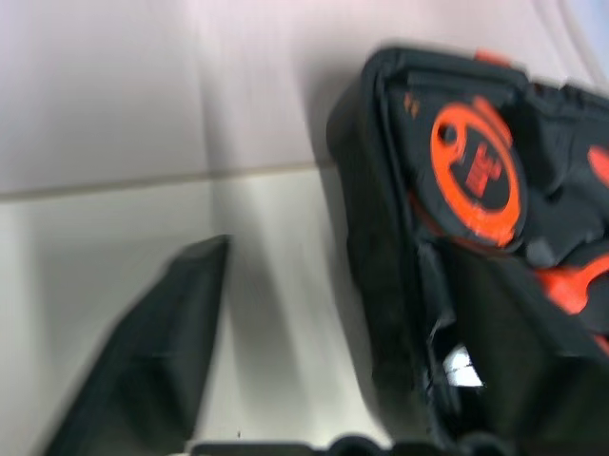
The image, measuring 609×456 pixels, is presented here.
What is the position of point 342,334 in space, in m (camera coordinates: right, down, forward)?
(0.012, 0.033, 0.119)

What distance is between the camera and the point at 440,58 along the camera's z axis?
0.131 meters

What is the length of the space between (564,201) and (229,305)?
0.413ft

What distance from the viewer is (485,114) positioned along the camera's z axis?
13.8 cm

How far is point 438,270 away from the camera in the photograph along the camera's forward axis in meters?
0.098

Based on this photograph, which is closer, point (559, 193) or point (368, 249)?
point (368, 249)

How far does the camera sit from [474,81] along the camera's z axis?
0.458ft

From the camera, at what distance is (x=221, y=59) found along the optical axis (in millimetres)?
125

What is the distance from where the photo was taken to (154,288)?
73 mm

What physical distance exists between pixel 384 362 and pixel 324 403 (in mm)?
22

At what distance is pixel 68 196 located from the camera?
95mm

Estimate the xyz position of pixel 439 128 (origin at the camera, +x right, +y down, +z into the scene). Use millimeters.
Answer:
(43, -32, 120)

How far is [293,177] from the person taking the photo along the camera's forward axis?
12.6cm

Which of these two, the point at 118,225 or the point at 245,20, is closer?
the point at 118,225

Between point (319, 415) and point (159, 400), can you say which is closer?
point (159, 400)

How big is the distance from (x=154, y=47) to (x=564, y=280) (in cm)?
14.7

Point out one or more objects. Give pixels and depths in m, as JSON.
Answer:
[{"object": "round tape measure", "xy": [473, 173], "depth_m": 0.122}]

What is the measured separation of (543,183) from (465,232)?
0.053 metres
